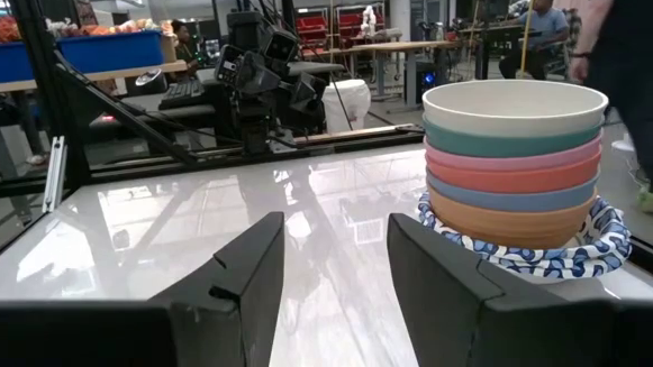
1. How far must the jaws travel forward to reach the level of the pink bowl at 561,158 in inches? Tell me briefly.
About 7.2 inches.
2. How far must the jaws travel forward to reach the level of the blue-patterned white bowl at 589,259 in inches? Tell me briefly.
About 6.4 inches.
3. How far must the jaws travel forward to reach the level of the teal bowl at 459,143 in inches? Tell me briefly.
About 8.3 inches.
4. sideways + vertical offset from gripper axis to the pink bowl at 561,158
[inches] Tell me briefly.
You'd move 7.9 inches to the right and 1.6 inches down.
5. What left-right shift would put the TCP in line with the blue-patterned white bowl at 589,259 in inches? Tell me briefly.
About 9.2 inches to the right, I think.
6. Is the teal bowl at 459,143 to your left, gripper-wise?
no
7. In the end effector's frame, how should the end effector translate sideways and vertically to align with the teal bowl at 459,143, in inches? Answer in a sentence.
The gripper should go 5.1 inches to the right and 1.4 inches down.
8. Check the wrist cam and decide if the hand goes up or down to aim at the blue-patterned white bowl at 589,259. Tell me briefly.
That's a move down.
